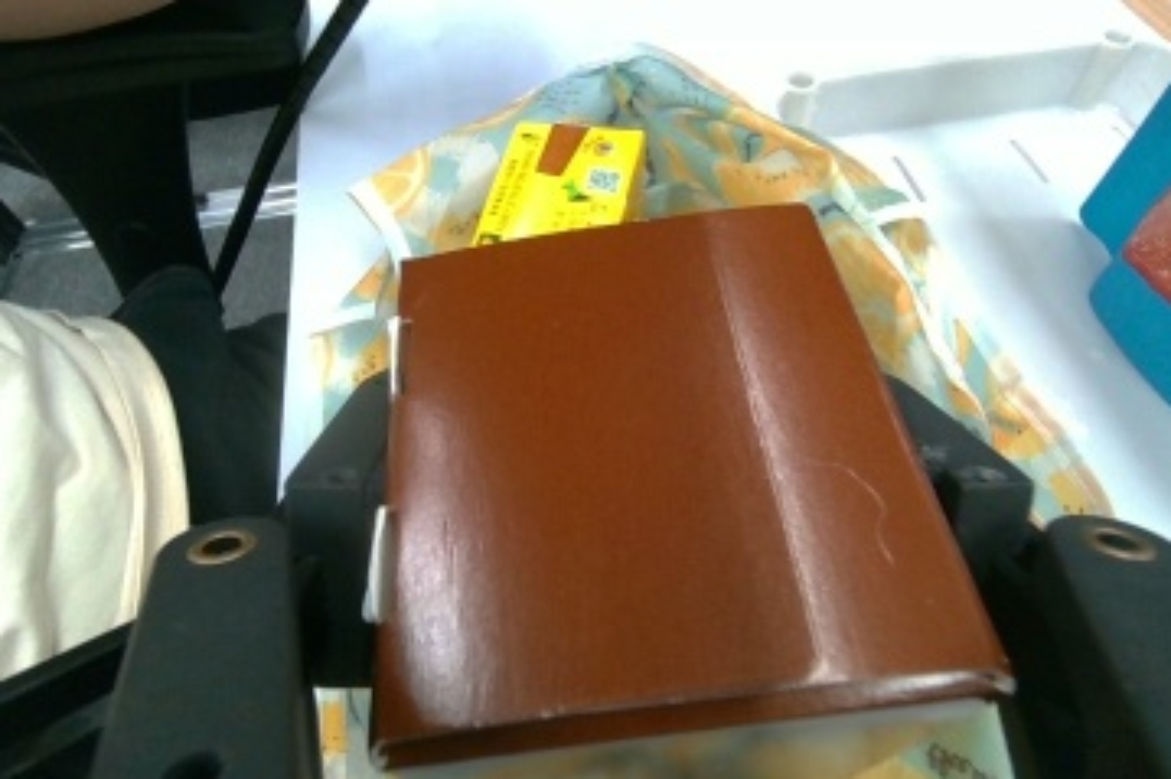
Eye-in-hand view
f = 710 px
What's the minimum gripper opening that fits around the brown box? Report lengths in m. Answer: 0.058 meters.
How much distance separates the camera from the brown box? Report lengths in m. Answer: 0.076 meters.
